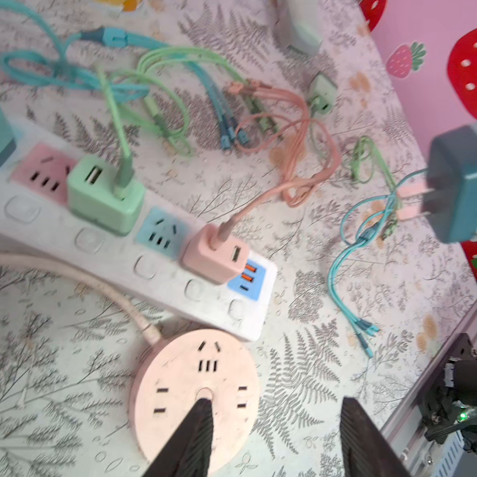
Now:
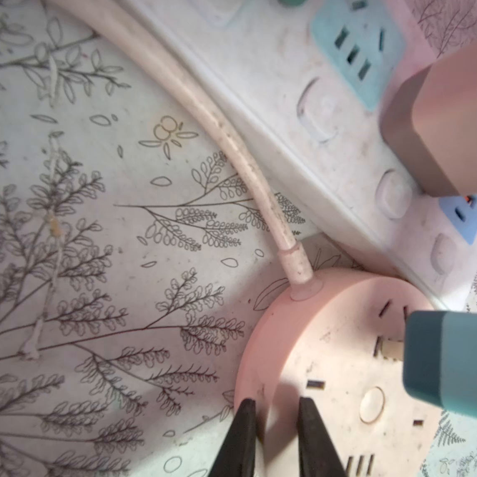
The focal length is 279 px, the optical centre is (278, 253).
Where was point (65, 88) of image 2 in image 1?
[33, 286]
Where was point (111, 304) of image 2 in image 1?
[59, 374]
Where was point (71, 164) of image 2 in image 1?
[36, 315]
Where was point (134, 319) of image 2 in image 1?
[71, 379]
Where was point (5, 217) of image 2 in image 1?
[8, 345]
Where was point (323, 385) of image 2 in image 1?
[167, 390]
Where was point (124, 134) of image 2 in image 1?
[60, 296]
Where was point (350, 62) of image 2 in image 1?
[159, 243]
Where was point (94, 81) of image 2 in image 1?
[45, 279]
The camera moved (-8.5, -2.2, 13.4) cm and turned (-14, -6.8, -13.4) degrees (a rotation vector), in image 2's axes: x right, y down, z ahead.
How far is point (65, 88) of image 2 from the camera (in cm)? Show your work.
In image 1: (33, 286)
Lens distortion: small, but non-square pixels can throw off triangulation
Depth ≈ 8.3 cm
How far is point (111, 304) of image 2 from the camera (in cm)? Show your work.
In image 1: (59, 374)
Lens distortion: small, but non-square pixels can throw off triangulation
Depth ≈ 9.3 cm
